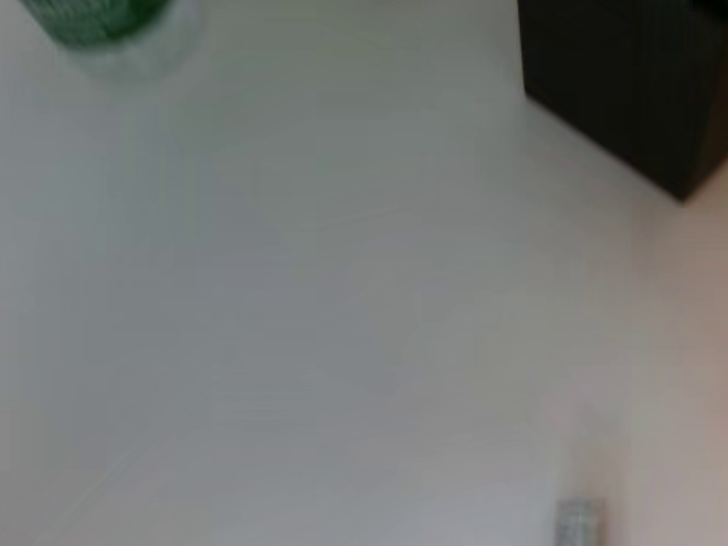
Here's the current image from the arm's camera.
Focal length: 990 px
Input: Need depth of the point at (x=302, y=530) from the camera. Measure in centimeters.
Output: Looking through the camera, the point at (x=302, y=530) is about 32.0 centimeters away.
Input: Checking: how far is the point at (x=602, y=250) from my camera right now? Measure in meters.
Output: The depth of the point at (x=602, y=250) is 0.337 meters.
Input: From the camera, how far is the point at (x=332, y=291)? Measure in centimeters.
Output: The distance from the camera to the point at (x=332, y=291) is 34.8 centimeters.
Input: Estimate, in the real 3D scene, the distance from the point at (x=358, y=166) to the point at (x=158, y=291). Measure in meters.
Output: The actual distance between the point at (x=358, y=166) and the point at (x=158, y=291) is close to 0.086 meters.
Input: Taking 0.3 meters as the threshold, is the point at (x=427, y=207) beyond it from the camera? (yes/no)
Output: Yes.
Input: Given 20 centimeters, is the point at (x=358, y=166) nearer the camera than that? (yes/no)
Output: No.
